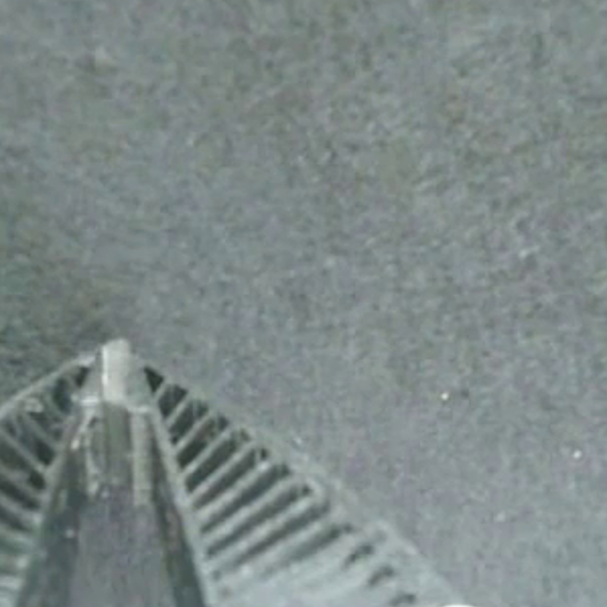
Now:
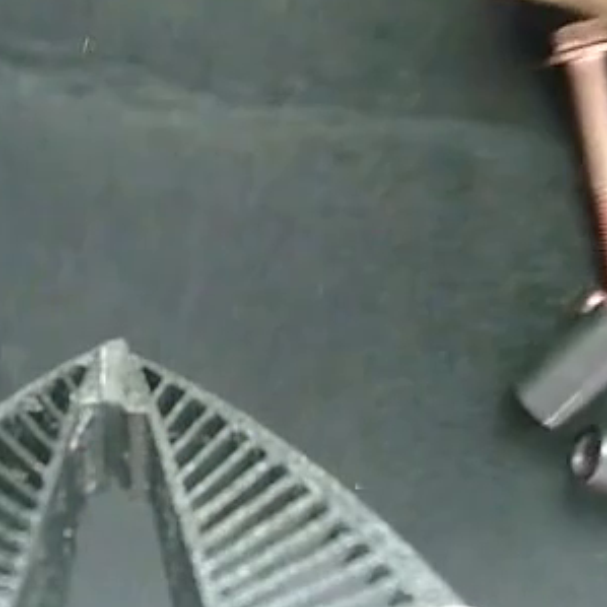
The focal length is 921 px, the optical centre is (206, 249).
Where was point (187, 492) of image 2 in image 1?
on the gripper
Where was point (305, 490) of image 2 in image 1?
on the gripper
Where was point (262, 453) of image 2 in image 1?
on the gripper
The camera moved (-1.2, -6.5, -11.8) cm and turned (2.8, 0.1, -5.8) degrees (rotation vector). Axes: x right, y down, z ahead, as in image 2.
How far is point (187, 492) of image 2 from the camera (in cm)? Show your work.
Match in image 1: it moves with the camera, so can't triangulate
Estimated depth ~ 10.3 cm
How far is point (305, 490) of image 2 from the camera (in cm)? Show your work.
Match in image 1: it moves with the camera, so can't triangulate
Estimated depth ~ 10.0 cm
